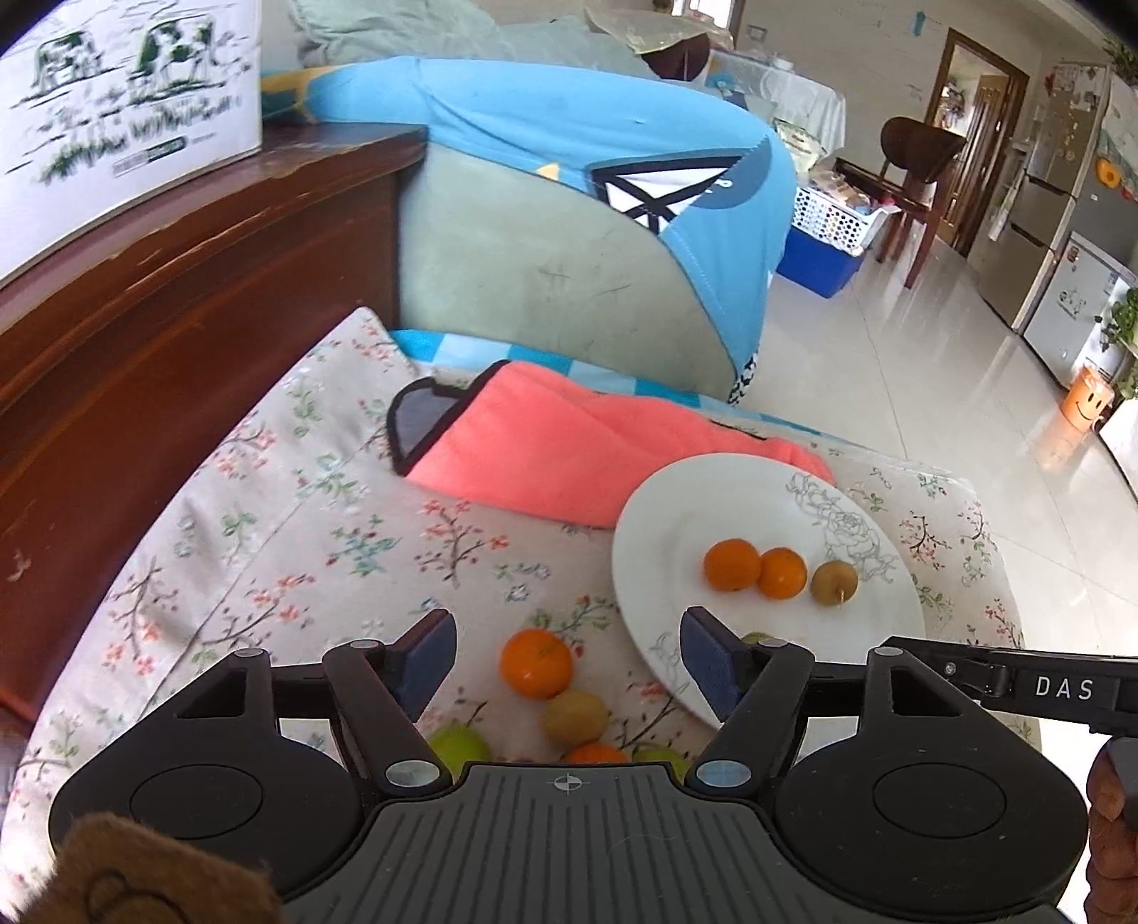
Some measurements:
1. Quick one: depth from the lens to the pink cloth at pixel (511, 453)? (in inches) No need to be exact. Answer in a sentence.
The depth of the pink cloth at pixel (511, 453) is 12 in.
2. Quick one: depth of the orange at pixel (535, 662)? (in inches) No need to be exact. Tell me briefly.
The depth of the orange at pixel (535, 662) is 9 in.
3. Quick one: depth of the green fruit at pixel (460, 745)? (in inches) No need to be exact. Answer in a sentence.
The depth of the green fruit at pixel (460, 745) is 8 in.
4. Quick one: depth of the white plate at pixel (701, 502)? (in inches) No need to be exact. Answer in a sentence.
The depth of the white plate at pixel (701, 502) is 13 in.
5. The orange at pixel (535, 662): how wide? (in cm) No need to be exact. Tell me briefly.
Edge to edge, the orange at pixel (535, 662) spans 3 cm.
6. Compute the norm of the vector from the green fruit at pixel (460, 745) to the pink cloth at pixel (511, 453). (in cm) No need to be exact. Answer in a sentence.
Going straight from the green fruit at pixel (460, 745) to the pink cloth at pixel (511, 453) covers 17 cm.
